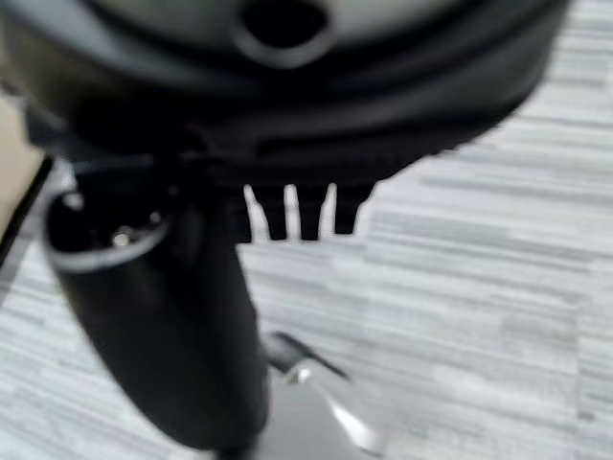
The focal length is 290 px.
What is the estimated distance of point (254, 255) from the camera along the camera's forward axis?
0.717 meters

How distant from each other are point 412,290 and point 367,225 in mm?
178

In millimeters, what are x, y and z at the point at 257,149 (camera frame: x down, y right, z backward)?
(-18, -10, -58)

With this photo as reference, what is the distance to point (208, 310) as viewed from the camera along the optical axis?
0.218ft

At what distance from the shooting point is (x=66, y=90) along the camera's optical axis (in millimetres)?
45

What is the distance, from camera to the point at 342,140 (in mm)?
59

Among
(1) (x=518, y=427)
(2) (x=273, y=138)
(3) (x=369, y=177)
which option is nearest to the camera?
(2) (x=273, y=138)

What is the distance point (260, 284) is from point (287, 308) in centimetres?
9.0

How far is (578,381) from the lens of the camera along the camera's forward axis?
0.534m

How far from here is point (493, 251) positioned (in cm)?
62.7

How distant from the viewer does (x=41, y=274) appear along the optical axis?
84.1 cm

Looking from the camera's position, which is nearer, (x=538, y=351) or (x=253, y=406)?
(x=253, y=406)

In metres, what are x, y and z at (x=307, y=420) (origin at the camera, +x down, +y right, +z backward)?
(0.090, 0.001, -0.144)

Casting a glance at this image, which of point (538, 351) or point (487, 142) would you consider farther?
point (487, 142)

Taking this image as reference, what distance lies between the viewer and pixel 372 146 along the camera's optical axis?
0.201 ft

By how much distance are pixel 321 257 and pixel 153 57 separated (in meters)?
0.652

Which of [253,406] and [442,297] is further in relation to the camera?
[442,297]

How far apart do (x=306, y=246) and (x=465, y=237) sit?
0.357 m

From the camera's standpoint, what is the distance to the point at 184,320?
62 millimetres

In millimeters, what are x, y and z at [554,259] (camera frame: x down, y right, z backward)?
(41, 517, -602)

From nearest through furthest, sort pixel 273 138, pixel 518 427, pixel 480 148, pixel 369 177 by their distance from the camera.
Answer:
1. pixel 273 138
2. pixel 369 177
3. pixel 518 427
4. pixel 480 148

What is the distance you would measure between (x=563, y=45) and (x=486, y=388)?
868 mm

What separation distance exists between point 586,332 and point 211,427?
29.59 inches
